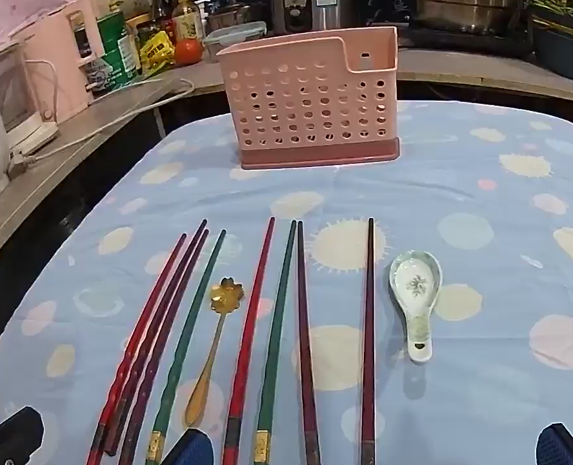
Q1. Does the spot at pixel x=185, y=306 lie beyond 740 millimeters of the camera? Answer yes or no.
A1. no

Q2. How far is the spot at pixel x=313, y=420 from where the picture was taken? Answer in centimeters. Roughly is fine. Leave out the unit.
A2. 21

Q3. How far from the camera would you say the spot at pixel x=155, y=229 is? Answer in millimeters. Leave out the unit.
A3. 412

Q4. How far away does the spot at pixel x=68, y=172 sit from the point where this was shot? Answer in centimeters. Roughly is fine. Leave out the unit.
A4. 50

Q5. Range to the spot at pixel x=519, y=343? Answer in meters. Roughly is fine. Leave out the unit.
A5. 0.21

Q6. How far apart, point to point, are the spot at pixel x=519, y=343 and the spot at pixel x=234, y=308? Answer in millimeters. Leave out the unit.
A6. 203

